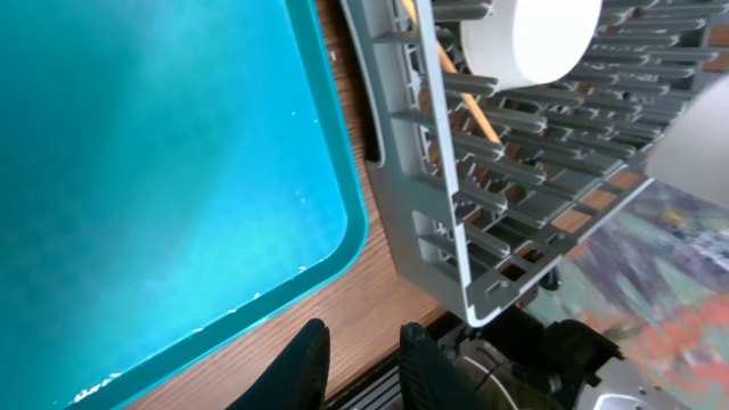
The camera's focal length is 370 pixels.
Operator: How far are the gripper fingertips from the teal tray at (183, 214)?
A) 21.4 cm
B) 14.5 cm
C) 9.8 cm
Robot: A)
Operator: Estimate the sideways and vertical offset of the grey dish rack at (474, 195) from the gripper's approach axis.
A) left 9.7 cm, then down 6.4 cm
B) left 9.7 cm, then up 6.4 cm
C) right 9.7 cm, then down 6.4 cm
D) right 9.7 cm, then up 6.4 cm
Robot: C)
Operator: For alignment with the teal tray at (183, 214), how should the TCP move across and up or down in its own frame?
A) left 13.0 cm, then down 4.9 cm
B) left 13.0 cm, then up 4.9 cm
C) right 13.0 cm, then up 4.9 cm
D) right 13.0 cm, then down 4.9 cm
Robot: A)
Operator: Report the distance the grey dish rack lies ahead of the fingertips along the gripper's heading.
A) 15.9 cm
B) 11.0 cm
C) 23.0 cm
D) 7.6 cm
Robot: C)
